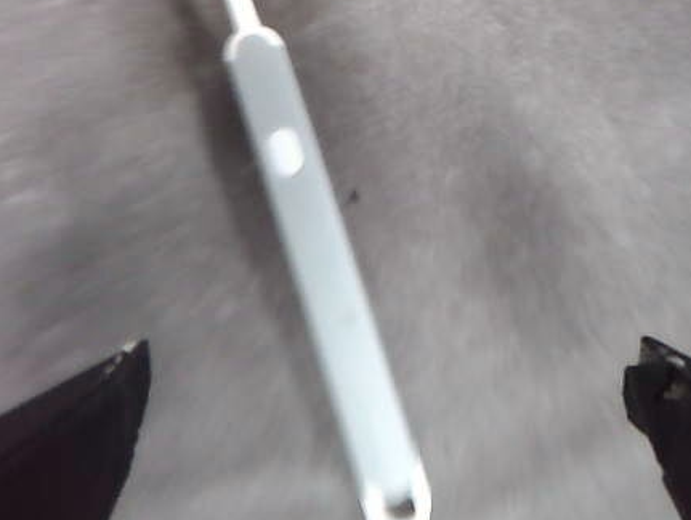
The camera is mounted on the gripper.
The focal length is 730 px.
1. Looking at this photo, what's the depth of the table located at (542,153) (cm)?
~25.3 centimeters
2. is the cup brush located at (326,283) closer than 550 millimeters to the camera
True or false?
true
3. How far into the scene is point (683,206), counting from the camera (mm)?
~250 millimeters
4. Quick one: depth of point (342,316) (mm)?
~229 millimeters
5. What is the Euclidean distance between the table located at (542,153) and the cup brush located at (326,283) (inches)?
~3.6 inches
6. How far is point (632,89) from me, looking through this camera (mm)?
~257 millimeters
